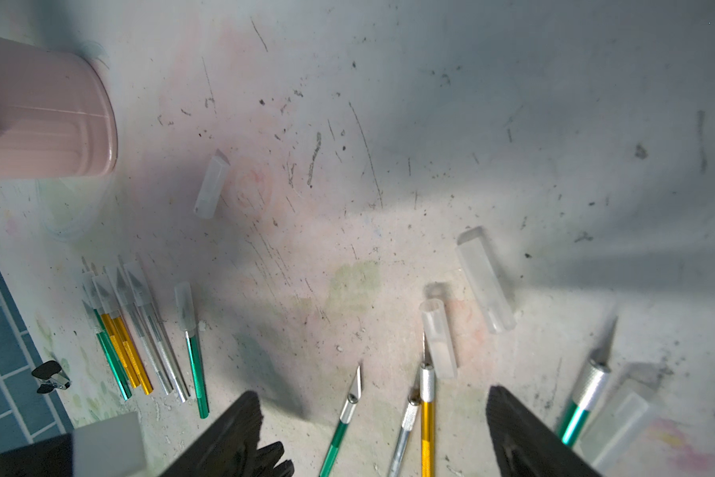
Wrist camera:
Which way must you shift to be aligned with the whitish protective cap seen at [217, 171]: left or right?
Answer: left
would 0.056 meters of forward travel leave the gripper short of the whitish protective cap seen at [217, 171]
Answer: Yes.
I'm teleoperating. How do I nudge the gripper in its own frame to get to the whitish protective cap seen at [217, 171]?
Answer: Left 0.106 meters, then up 0.049 meters, then forward 0.125 meters.
